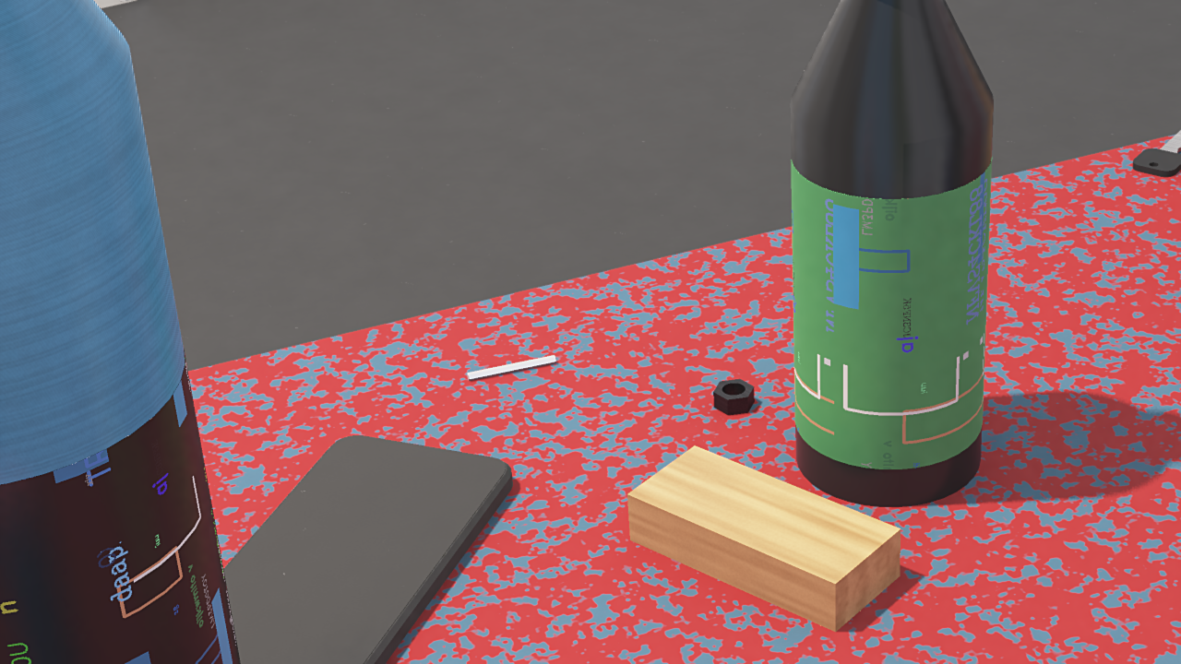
Input: From the key at (1161, 159), how far is the nut at (733, 397)?
Output: 26.1 centimeters
Input: So how far is the block at (765, 537) from the spot at pixel (377, 576)?
Output: 12.2 centimeters
Input: Need to know the nearer one: the nut at (733, 397) or the key at (1161, 159).
Output: the nut
Input: How much distance separates the camera from the block at (765, 537)?
Output: 66.7 centimeters
